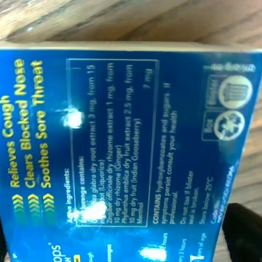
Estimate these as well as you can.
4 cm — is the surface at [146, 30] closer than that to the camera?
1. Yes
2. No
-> 2
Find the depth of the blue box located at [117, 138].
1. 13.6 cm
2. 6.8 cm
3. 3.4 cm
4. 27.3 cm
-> 2
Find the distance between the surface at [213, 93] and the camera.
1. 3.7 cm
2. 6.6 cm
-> 2
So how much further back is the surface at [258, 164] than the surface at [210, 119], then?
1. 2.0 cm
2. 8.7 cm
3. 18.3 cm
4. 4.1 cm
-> 4
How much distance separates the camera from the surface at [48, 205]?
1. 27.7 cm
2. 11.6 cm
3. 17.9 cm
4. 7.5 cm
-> 4
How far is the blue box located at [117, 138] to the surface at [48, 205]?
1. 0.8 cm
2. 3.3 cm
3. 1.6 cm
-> 2
